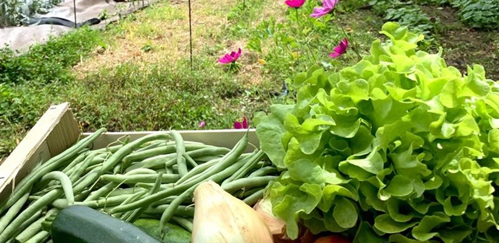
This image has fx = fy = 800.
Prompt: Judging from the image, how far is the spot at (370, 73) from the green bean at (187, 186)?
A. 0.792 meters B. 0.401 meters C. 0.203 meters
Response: C. 0.203 meters

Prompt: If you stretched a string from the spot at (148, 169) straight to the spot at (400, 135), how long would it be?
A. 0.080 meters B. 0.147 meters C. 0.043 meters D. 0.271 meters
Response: D. 0.271 meters

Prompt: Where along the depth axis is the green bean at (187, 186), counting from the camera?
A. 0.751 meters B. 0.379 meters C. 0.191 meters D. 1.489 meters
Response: A. 0.751 meters

